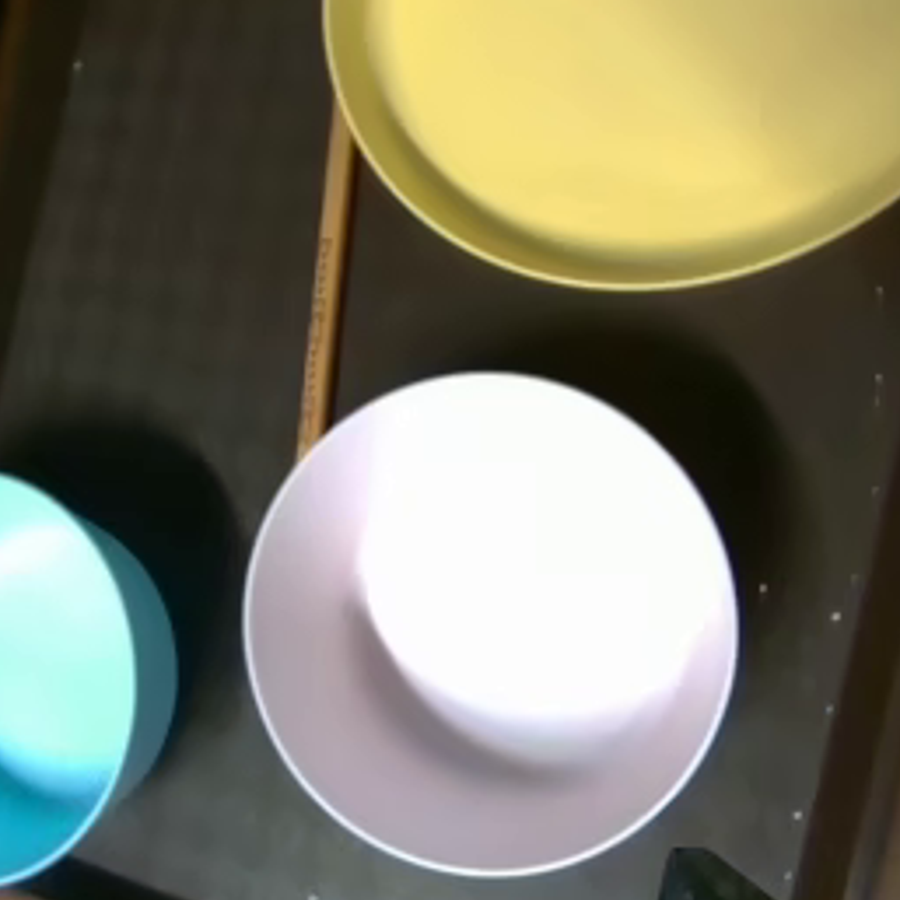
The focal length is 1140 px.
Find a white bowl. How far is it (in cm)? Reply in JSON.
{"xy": [488, 607], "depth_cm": 30.9}
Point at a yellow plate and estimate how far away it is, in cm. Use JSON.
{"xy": [656, 82], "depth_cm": 30.6}
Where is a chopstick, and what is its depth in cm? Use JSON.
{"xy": [323, 341], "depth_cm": 34.1}
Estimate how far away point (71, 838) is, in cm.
31.0
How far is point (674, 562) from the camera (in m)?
0.282
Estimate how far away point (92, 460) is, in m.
0.371
